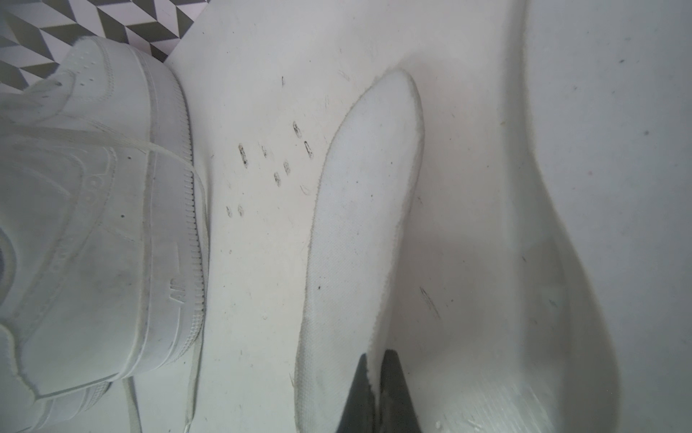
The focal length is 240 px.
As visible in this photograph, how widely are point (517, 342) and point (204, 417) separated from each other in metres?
0.20

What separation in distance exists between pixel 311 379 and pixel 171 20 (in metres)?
0.33

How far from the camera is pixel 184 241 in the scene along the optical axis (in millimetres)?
179

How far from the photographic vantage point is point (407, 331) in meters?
0.12

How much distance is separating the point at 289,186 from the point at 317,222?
0.134 feet

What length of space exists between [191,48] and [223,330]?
0.805 feet

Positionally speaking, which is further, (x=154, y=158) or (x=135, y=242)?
(x=154, y=158)

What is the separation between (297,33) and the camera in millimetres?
174

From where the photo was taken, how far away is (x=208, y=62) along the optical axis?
218mm

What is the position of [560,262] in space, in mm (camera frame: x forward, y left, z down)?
(93, -77, 13)

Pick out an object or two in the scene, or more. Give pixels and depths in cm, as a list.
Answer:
- insole (359, 232): 12.1 cm

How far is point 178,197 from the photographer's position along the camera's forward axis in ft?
0.60

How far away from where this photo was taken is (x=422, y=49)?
12.9 centimetres

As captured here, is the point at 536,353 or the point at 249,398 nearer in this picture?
the point at 536,353

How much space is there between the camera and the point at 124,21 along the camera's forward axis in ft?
0.76

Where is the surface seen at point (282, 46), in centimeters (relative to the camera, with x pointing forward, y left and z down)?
(18.0, 5.7, -12.4)

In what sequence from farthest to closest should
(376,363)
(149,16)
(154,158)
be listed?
1. (149,16)
2. (154,158)
3. (376,363)

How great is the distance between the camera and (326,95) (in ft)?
0.51
